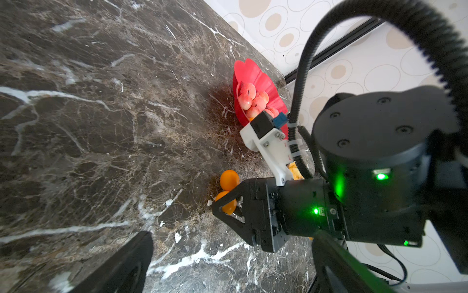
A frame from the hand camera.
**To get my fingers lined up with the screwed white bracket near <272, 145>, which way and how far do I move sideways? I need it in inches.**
Roughly 2.1 in right for the screwed white bracket near <272, 145>.

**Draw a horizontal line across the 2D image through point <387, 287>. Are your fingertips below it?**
No.

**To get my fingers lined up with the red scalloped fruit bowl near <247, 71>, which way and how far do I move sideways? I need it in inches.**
Roughly 1.6 in right for the red scalloped fruit bowl near <247, 71>.

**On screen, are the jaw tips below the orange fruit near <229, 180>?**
Yes.

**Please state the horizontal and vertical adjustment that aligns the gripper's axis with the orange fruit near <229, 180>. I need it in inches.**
To center the orange fruit near <229, 180> on the tool axis, the gripper moves 0.1 in left and 2.8 in down.

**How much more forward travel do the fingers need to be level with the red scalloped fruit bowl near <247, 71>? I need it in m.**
It's 0.387 m.

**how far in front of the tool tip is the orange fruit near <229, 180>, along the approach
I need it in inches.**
About 5.6 in, forward only.

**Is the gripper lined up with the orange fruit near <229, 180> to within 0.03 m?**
no

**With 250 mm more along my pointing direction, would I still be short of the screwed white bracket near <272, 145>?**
no

